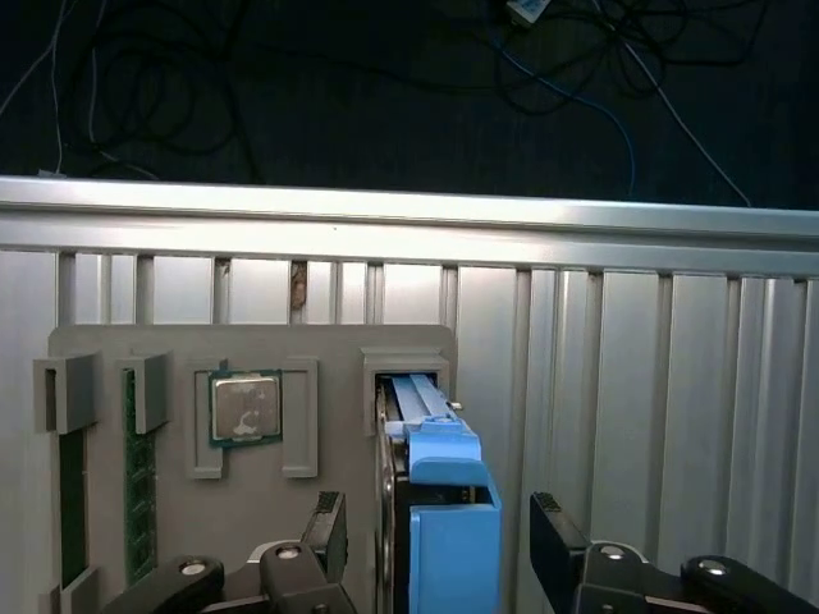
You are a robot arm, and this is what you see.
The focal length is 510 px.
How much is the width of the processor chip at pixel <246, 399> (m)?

approx. 0.032m

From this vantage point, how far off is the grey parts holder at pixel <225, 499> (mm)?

approx. 258mm

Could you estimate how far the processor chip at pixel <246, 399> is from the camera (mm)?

approx. 249mm

